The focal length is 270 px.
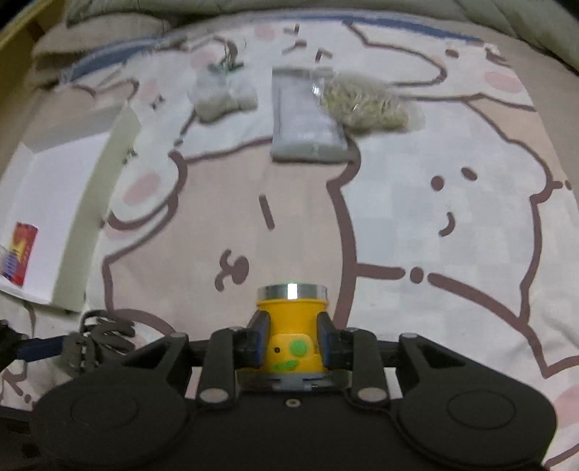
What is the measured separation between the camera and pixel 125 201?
265 millimetres

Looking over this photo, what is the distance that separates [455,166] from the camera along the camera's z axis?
23.5 cm

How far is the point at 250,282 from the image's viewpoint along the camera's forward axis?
21.8 cm

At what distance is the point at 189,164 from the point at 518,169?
1.247ft

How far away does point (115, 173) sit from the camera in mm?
277

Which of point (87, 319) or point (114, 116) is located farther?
point (114, 116)

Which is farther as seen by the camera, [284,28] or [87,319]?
[284,28]

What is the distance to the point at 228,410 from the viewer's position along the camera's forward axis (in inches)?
2.02

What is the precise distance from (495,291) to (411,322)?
0.294ft

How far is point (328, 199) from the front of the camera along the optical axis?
0.236 meters

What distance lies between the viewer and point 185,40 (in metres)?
0.334

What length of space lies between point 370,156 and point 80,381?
27.1cm

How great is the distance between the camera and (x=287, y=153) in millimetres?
243

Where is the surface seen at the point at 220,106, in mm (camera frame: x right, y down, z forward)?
(-85, -165, 269)

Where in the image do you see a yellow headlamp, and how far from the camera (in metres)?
[290,326], 0.123 metres

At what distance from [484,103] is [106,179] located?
0.501 metres

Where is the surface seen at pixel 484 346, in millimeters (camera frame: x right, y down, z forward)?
(160, 80, 177)

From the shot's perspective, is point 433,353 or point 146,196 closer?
point 433,353
